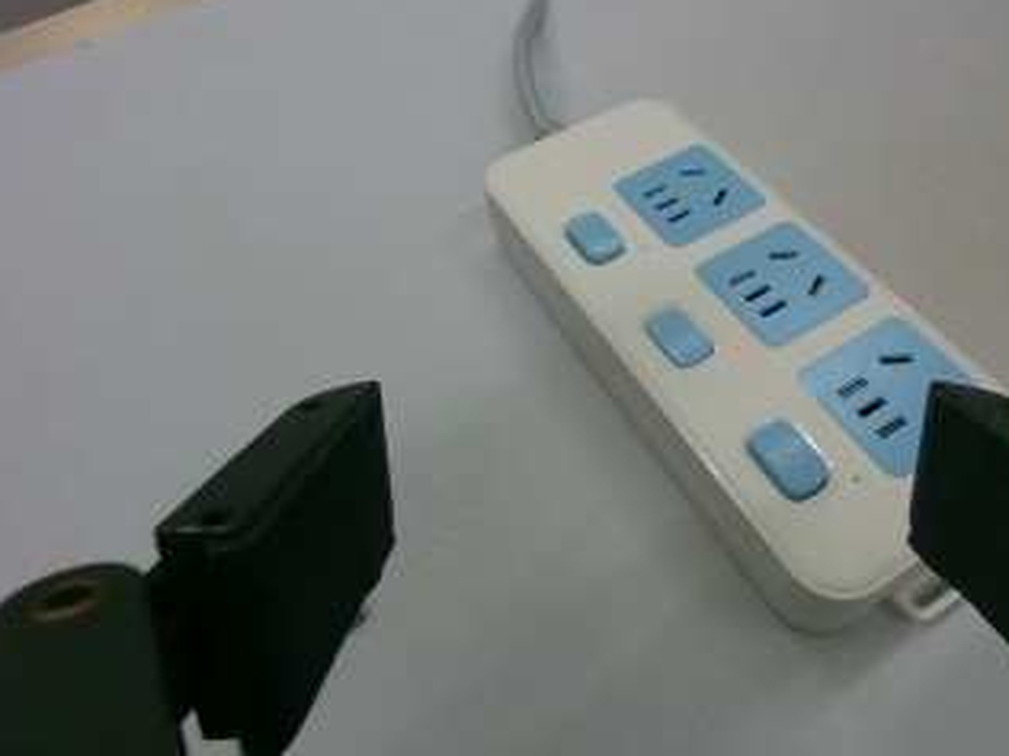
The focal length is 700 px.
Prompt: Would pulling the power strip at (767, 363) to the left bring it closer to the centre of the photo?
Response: Yes

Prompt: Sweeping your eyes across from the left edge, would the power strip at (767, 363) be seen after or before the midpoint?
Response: After

